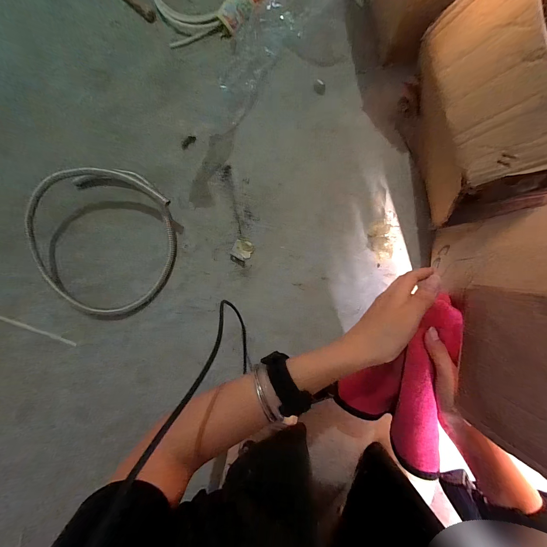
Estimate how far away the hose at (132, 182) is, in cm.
51.3
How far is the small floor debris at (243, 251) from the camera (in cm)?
51.2
